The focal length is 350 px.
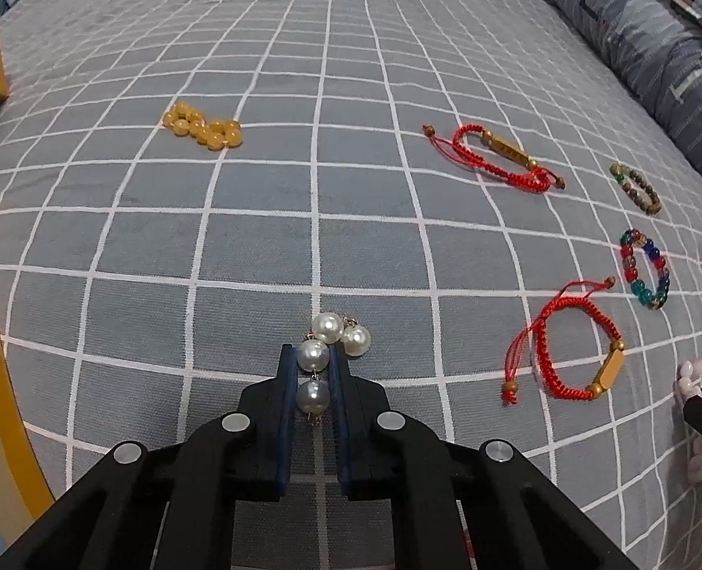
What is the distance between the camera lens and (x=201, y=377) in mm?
118

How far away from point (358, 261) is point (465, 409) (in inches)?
3.01

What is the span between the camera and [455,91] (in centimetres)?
25.3

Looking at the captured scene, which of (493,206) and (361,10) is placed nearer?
(493,206)

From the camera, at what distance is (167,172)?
159mm

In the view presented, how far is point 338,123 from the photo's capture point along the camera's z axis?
0.199 m

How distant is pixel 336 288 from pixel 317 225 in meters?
0.033

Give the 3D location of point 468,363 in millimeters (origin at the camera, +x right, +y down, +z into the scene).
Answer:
(49, 32, 138)

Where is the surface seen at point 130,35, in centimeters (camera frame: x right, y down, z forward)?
(-23.9, -28.3, 26.0)

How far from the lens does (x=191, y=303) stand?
129mm

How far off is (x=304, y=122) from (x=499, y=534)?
0.698 feet

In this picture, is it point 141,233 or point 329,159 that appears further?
point 329,159

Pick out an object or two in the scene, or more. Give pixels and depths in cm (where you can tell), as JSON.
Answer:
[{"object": "amber bead bracelet", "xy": [202, 127]}, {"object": "grey checked bedspread", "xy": [325, 139], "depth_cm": 18.8}]

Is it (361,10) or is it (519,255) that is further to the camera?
(361,10)

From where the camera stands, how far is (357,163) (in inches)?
7.13

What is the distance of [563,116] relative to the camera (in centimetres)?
28.3

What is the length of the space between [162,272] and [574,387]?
197mm

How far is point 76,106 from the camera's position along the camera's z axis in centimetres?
18.1
